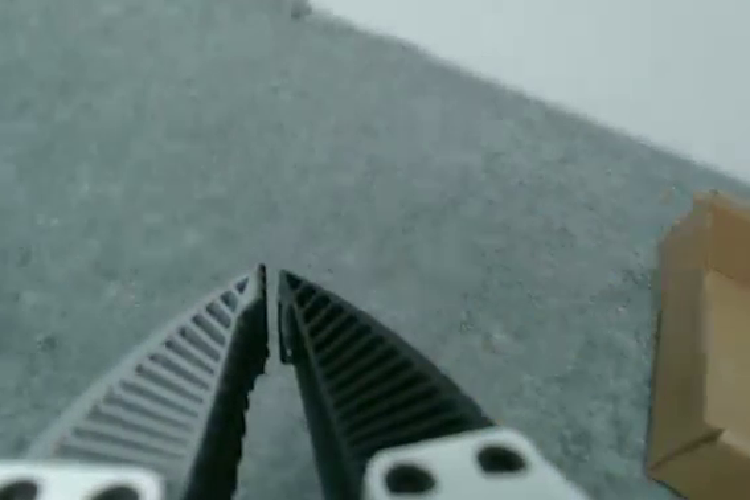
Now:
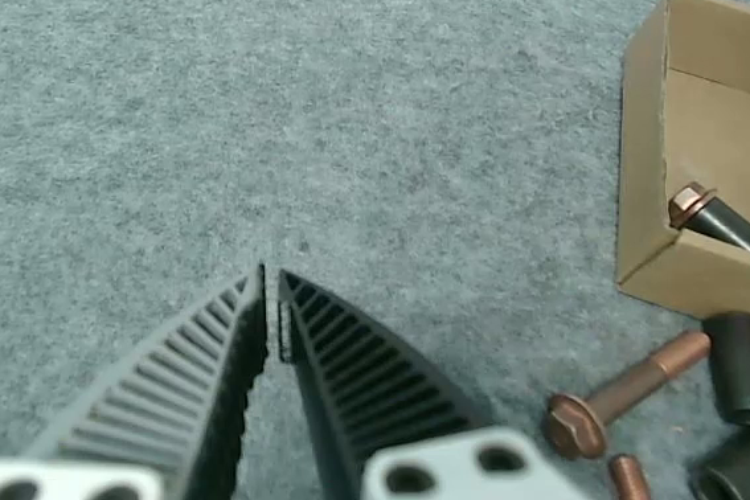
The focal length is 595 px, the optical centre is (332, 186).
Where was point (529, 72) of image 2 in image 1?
[569, 248]
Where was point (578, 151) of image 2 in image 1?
[615, 331]
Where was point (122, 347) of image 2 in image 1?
hidden
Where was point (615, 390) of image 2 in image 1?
out of view
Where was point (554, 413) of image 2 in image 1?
out of view
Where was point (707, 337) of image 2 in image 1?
out of view
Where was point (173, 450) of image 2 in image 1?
on the gripper
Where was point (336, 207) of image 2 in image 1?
hidden
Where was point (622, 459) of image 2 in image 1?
out of view
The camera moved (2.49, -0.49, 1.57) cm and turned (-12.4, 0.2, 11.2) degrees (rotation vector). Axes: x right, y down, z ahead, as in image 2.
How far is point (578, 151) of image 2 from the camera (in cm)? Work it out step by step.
Same point in image 1: (615, 331)
Lens distortion: small
With the camera's turn undone = (615, 331) rotated by (12.4, -0.2, -11.2) degrees = (617, 144)
Parallax in x = 617 - 578 = 39 px
Pixels from centre = 617 - 332 = 285 px
Depth = (focal length * move right - pixels from centre * move ahead) / parallax = (595 * 2.49 - 285 * 1.57) / 39 = (1481.55 - 447.45) / 39 = 1034.1 / 39 = 26.5 cm
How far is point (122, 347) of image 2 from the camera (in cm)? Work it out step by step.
Same point in image 1: hidden, so can't triangulate
Depth by eye: about 19.1 cm
